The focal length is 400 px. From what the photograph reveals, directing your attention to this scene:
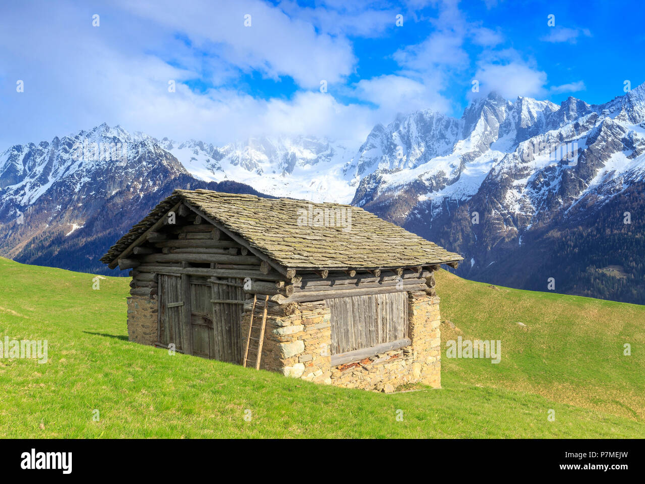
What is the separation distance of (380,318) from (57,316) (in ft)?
74.8

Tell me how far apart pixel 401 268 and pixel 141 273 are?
10619 millimetres

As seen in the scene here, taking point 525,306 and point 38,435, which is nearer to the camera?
point 38,435

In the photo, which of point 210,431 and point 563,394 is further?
point 563,394

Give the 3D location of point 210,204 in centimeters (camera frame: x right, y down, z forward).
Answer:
(-387, -130, 1388)

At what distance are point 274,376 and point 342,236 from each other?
674cm

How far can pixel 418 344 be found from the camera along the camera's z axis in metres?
16.7

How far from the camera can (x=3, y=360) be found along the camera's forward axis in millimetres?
8922

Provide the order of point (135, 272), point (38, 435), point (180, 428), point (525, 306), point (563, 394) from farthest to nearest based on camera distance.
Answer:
point (525, 306) → point (563, 394) → point (135, 272) → point (180, 428) → point (38, 435)

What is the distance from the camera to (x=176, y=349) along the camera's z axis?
15392 millimetres

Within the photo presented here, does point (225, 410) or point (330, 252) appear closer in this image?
point (225, 410)

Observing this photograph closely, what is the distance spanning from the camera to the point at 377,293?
15280mm

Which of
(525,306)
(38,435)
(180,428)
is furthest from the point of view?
(525,306)

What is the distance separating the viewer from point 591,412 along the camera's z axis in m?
16.4

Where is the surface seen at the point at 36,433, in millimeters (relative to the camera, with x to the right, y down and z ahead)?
(-4212, 2810, 5941)

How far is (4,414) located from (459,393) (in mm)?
14644

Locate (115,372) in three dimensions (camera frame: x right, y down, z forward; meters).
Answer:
(-4.75, 2.99, 9.23)

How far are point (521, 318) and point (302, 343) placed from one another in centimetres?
2893

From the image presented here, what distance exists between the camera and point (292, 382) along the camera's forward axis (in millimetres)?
10714

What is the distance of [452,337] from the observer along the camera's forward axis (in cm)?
3116

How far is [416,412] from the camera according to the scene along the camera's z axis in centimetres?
1023

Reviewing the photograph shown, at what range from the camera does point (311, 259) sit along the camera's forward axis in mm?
12158

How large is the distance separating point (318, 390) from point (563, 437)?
254 inches
